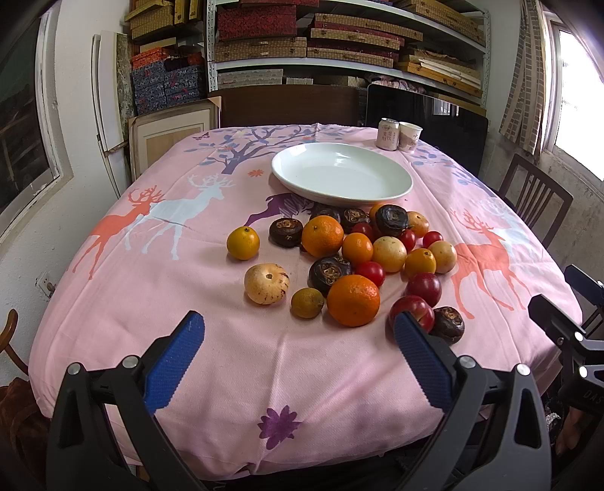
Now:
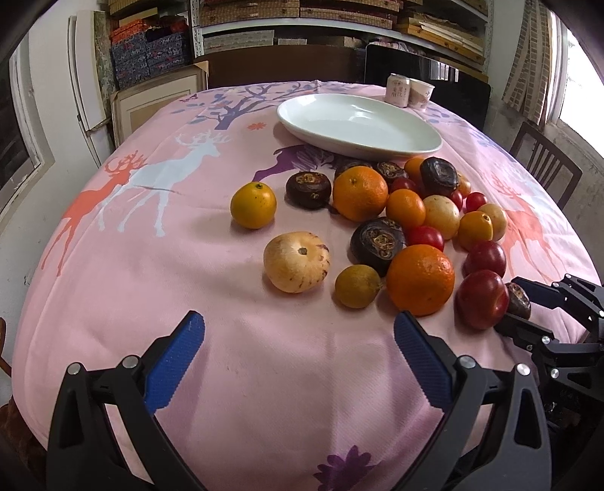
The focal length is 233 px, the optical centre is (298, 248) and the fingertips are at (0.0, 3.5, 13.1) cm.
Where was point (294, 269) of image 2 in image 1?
[261, 287]
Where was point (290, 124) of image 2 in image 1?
[280, 176]
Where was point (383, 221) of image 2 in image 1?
[334, 258]
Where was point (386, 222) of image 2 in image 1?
[336, 258]
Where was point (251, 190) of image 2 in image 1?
[241, 232]
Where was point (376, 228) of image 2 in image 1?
[327, 262]
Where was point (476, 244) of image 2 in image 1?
[414, 276]
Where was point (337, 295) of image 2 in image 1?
[292, 307]
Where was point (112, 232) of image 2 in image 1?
[137, 252]
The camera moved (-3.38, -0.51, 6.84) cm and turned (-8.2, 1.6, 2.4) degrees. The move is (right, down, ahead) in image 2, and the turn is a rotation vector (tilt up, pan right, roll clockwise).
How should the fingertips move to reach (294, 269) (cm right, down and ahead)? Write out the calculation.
Match in image 1: (261, 287)
Lens distortion: small
Without the rotation = (261, 287) rotated by (8.2, -1.6, -2.4) degrees = (256, 255)
Shift in x = 256 - 294 = -38 px
Pixels from centre = 256 - 298 = -42 px
Depth = (focal length * move right - pixels from centre * move ahead) / shift = (233 * (-3.38) - (-42) * 6.84) / (-38) = (-787.54 - (-287.28)) / (-38) = -500.26 / (-38) = 13.2 cm
Right of the camera = (x - centre x) * depth / focal length = (294 - 298) * 13.2 / 233 = -0.2 cm
Down from the camera = (y - centre y) * depth / focal length = (269 - 248) * 13.2 / 233 = 1.2 cm
Offset = (right, down, depth) - fingertips = (-0.2, 1.2, 13.2) - (0.0, 3.5, 13.1) = (-0.2, -2.3, 0.1) cm
Between the fingers? no
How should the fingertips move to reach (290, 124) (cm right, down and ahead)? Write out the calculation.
Match in image 1: (280, 176)
Lens distortion: significant, but it mostly cancels in the depth
Without the rotation = (280, 176) rotated by (8.2, -1.6, -2.4) degrees = (268, 138)
Shift in x = 268 - 290 = -22 px
Pixels from centre = 268 - 298 = -30 px
Depth = (focal length * move right - pixels from centre * move ahead) / shift = (233 * (-3.38) - (-30) * 6.84) / (-22) = (-787.54 - (-205.2)) / (-22) = -582.34 / (-22) = 26.5 cm
Right of the camera ~ -1.0 cm
Down from the camera ~ -15.8 cm
Offset = (right, down, depth) - fingertips = (-1.0, -15.8, 26.5) - (0.0, 3.5, 13.1) = (-1.0, -19.3, 13.4) cm
Between the fingers? no
